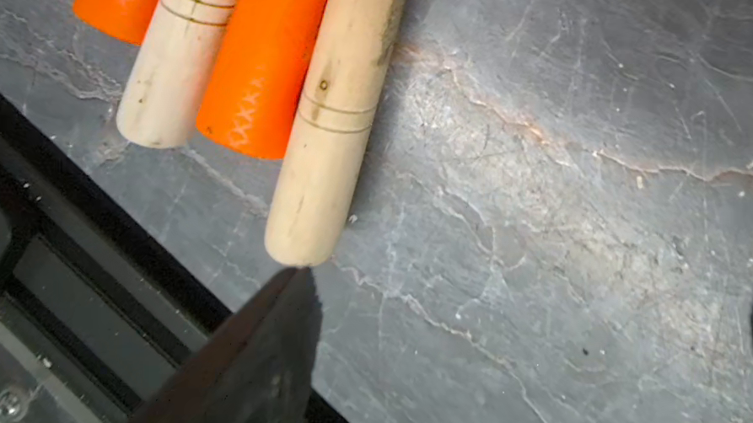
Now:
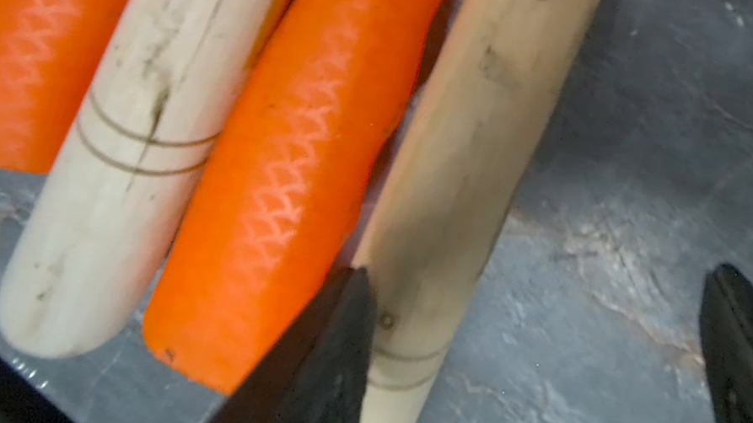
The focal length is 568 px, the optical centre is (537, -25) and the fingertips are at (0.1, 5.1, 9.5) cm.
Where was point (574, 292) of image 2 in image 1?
[453, 95]
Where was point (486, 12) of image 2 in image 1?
out of view
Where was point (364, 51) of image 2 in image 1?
out of view
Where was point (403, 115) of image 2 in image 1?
out of view
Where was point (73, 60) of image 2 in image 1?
out of view
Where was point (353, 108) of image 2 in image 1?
out of view
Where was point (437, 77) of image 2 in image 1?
out of view
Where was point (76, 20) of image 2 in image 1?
out of view
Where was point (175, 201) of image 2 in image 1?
[213, 43]
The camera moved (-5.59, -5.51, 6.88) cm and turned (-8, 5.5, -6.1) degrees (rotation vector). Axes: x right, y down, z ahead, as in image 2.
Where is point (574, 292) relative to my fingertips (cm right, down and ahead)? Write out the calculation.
Same point in image 1: (453, 95)
Lens distortion: small
Corrected for the turn = (453, 95) rotated by (8, -5.5, 6.1) degrees = (390, 3)
Disparity in y = 3 - 292 = -289 px
Pixels from centre = 3 - (-25) = 28 px
Depth = (focal length × move down - pixels from centre × move ahead) / disparity = (568 × (-5.51) - 28 × 6.88) / (-289) = (-3129.68 - 192.64) / (-289) = -3322.32 / (-289) = 11.5 cm
Right of the camera ≈ 0.8 cm
Down from the camera ≈ 6.0 cm
Offset = (right, down, depth) - fingertips = (0.8, 6.0, 11.5) - (0.1, 5.1, 9.5) = (0.7, 0.9, 2.0) cm
Would closing now pinch that exact spot? maybe
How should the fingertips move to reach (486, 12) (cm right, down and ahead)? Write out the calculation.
Same point in image 1: out of view, so can't triangulate
Depth by eye ≈ 8.9 cm
Right of the camera = (x - centre x) × depth / focal length = (486 - 537) × 8.9 / 568 = -0.8 cm
Down from the camera = (y - centre y) × depth / focal length = (12 - (-25)) × 8.9 / 568 = 0.6 cm
Offset = (right, down, depth) - fingertips = (-0.8, 0.6, 8.9) - (0.1, 5.1, 9.5) = (-0.9, -4.5, -0.6) cm
Would closing now pinch that exact spot? no
